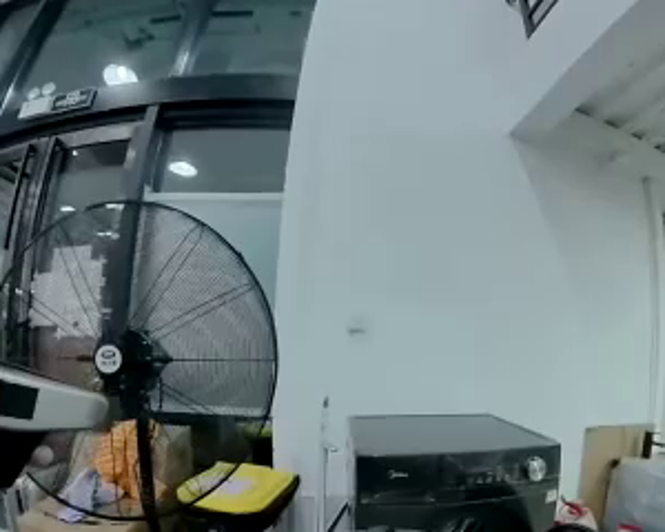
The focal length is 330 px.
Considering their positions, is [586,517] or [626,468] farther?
[626,468]

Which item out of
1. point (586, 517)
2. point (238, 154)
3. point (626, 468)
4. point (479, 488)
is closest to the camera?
point (479, 488)

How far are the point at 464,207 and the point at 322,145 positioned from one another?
0.72 m

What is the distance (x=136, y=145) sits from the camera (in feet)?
6.00

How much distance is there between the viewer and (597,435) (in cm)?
126.8

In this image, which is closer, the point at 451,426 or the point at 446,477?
the point at 446,477

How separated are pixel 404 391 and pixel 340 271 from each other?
585 mm

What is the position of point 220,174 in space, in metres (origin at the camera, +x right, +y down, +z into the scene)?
(-0.615, -0.519, 1.913)

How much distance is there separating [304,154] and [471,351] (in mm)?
1173

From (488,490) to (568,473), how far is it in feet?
3.89

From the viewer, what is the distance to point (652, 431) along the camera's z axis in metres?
1.25

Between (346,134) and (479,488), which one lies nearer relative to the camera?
(479,488)

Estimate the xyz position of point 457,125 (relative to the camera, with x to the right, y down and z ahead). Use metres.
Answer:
(0.611, -0.755, 1.684)

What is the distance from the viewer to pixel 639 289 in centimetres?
152.5

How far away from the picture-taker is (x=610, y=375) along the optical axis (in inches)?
54.13

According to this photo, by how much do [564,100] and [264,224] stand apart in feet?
5.14

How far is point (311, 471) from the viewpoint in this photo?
1219mm

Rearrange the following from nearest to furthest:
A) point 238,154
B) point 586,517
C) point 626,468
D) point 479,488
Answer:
point 479,488, point 586,517, point 626,468, point 238,154

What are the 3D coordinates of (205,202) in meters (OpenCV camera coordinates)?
(-0.674, -0.351, 1.834)

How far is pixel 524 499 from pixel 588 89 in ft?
5.45

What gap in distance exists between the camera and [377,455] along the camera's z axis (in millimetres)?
642

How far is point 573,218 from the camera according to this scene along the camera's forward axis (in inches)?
62.95

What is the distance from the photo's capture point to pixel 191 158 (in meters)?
1.94
